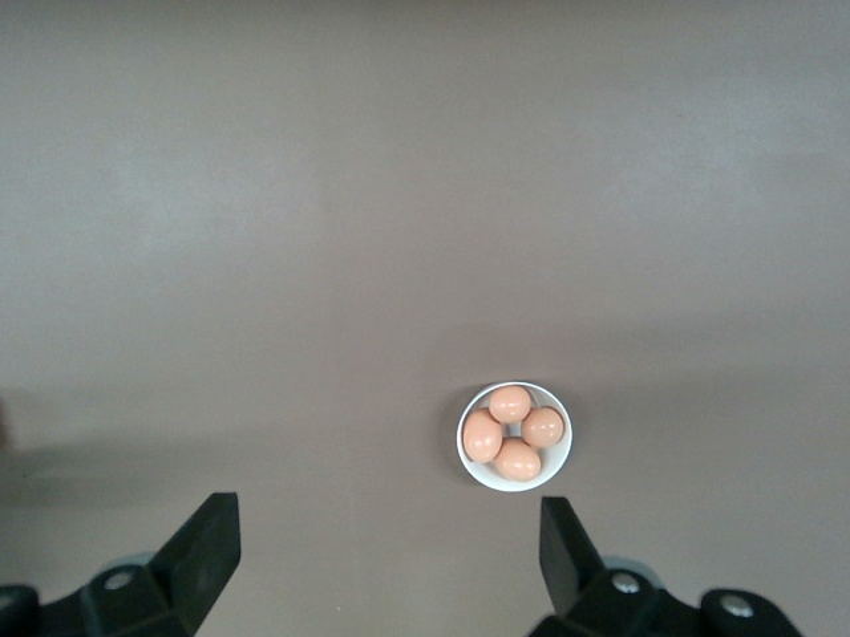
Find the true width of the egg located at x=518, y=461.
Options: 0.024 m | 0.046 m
0.046 m
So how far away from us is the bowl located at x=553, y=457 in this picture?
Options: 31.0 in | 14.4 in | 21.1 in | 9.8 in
21.1 in
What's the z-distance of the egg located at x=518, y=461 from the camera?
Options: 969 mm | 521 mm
521 mm
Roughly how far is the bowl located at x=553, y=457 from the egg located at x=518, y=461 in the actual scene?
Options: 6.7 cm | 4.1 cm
4.1 cm
